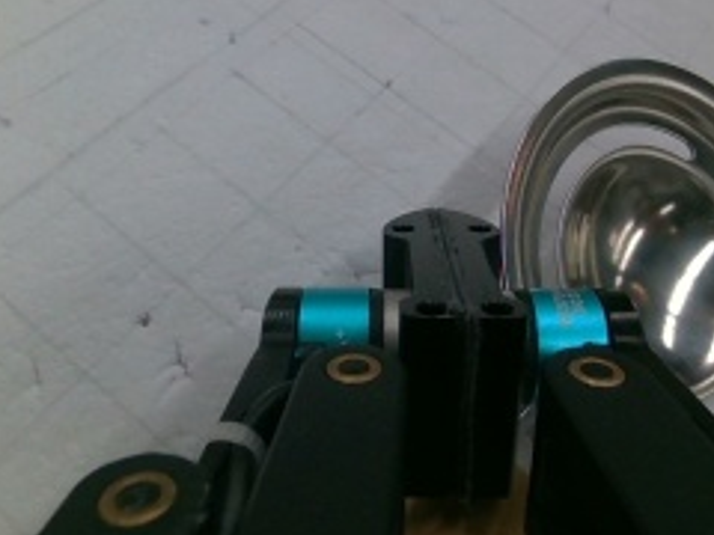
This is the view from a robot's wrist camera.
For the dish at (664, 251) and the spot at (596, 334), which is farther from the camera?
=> dish at (664, 251)
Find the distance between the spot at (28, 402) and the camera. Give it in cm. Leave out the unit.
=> 9.7
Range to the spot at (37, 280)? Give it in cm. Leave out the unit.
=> 10.4
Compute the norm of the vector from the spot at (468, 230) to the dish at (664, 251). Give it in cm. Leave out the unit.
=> 3.8
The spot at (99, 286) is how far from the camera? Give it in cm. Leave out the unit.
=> 10.6
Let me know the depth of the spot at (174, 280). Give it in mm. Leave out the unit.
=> 108
